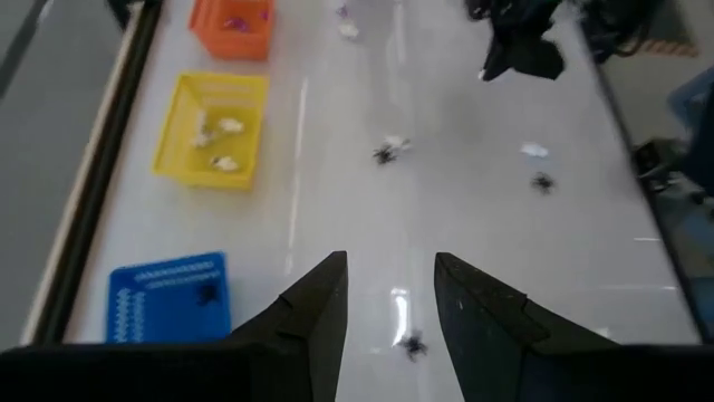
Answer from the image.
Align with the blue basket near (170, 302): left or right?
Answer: left
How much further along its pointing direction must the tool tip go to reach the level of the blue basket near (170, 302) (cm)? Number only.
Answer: 24.0
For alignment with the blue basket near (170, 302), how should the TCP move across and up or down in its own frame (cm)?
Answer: 22.2 to the left / 18.3 down
